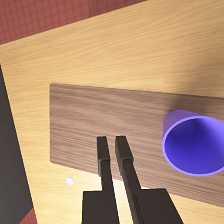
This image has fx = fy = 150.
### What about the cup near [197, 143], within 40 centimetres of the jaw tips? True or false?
true

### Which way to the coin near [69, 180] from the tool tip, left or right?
left

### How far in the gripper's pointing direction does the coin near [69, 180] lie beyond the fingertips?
18.3 centimetres

